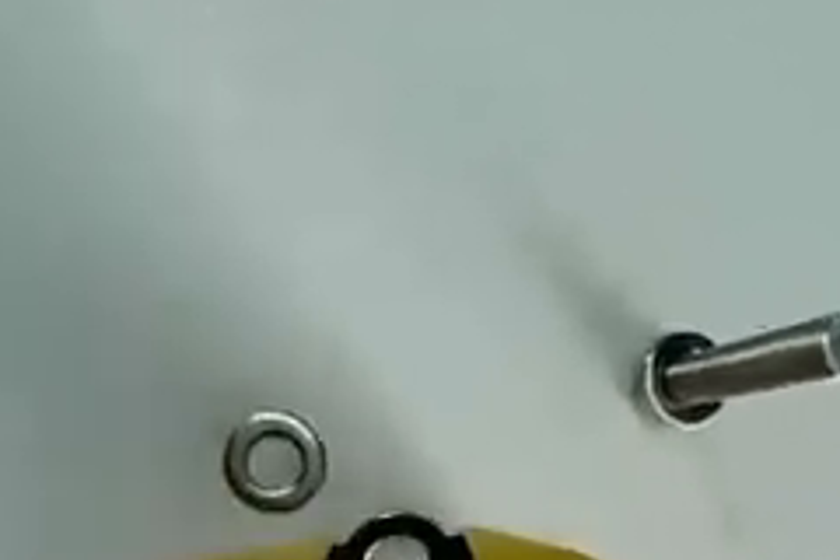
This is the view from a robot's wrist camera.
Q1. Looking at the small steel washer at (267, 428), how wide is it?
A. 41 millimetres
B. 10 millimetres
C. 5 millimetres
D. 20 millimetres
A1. D

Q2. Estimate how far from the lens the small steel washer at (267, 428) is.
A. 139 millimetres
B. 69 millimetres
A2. A

